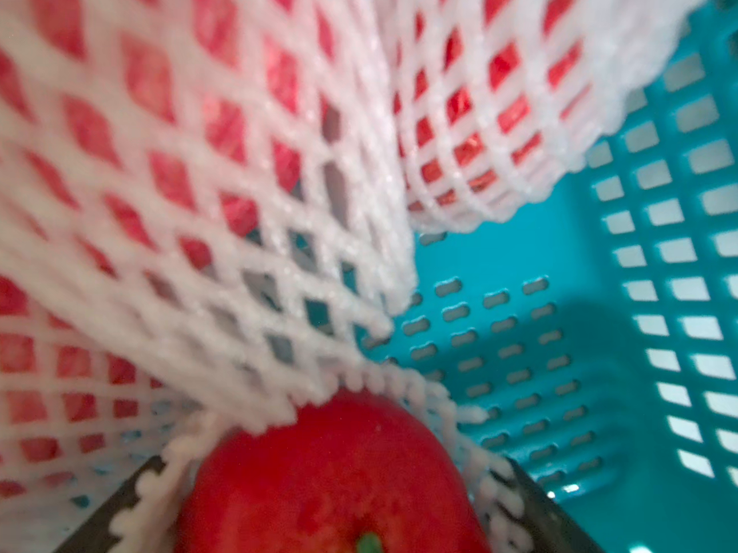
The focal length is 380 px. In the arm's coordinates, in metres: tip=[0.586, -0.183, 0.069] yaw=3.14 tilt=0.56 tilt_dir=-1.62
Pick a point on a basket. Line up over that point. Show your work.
Basket: pixel (662, 350)
Where the gripper would land: (331, 475)
Gap right in the image ≈ 0.106 m
Gap up in the image ≈ 0.024 m
Image right, in the arm's axes = (cos(yaw), sin(yaw)) = (cos(3.14), sin(3.14)) = (-1.000, 0.002)
Image up, in the arm's axes = (-sin(yaw), cos(yaw)) = (-0.002, -1.000)
Move = gap right · image right + gap up · image up = 0.106 · (-1.000, 0.002) + 0.024 · (-0.002, -1.000) = (-0.106, -0.024) m
New position = tip + move = (0.586, -0.183) + (-0.106, -0.024) = (0.480, -0.207) m
Length of the move = √((-0.106)² + (-0.024)²) = 0.109 m
Lined up before the move (within 0.02 m)? 0.109 ≥ 0.02, so no
